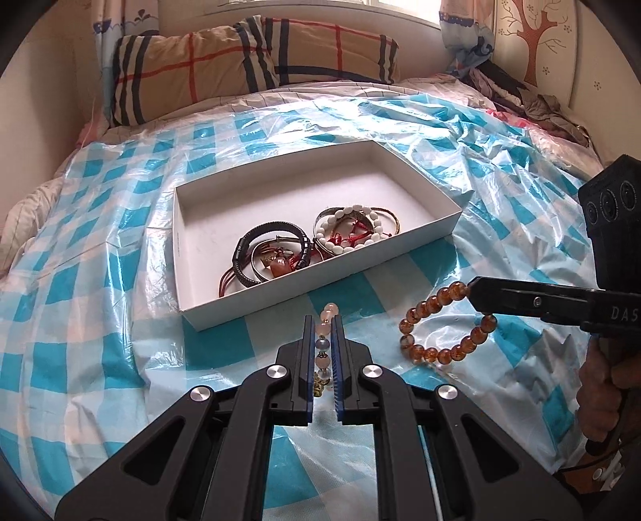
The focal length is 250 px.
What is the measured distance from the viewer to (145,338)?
16.3 cm

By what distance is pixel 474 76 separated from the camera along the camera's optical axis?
0.85 m

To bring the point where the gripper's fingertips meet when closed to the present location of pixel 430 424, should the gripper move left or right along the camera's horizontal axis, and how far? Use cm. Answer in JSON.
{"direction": "right", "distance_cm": 3.6}

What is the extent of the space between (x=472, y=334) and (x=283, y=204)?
242mm

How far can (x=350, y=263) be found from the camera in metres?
0.21

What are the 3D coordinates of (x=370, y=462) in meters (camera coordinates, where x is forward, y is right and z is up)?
(0.104, 0.030, -0.115)

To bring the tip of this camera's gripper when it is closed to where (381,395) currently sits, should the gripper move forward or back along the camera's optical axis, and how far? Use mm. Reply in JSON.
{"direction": "back", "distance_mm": 63}

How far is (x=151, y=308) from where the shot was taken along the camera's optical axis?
0.604ft

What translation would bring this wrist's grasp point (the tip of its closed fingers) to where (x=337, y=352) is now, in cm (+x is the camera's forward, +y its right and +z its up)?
(-3.7, 0.8, -0.1)

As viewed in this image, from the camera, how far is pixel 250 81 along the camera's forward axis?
2.241 feet

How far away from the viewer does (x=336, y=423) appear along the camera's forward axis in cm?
13.2

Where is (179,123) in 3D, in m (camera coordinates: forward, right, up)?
(0.586, -0.429, 0.423)

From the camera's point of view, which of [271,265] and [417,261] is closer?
[271,265]

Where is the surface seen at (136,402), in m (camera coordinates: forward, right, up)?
(0.132, -0.145, -0.113)

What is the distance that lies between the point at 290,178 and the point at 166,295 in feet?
0.72

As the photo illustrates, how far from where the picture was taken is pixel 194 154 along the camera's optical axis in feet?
1.36

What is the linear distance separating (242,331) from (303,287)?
6.1 centimetres

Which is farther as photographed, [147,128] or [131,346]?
[147,128]

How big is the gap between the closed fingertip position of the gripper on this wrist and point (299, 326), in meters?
0.06

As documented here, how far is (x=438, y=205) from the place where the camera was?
27.2 cm

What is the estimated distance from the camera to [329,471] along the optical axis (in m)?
0.10

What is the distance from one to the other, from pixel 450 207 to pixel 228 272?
0.823ft

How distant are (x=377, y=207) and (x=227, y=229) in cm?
17.7

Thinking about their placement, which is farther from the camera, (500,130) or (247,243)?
(500,130)

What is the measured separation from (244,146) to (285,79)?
56.4cm

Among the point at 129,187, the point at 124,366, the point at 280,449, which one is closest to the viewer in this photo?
the point at 280,449

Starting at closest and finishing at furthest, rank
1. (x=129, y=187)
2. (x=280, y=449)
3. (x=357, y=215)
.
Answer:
(x=280, y=449) → (x=357, y=215) → (x=129, y=187)
